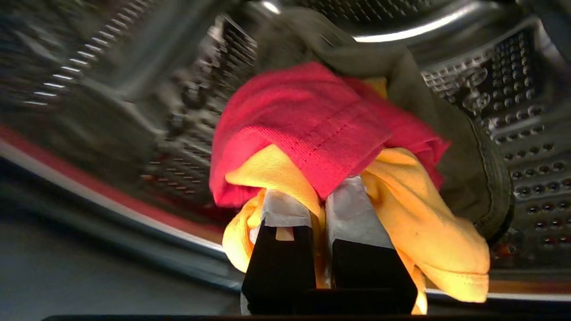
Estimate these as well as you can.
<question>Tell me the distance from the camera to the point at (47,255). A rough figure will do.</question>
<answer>6 in.</answer>
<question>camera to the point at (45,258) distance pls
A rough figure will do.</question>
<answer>6 in.</answer>
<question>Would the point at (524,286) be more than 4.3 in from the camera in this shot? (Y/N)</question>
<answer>Y.</answer>
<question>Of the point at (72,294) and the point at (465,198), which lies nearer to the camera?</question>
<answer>The point at (72,294).</answer>
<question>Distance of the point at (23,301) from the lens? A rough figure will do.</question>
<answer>6 in.</answer>
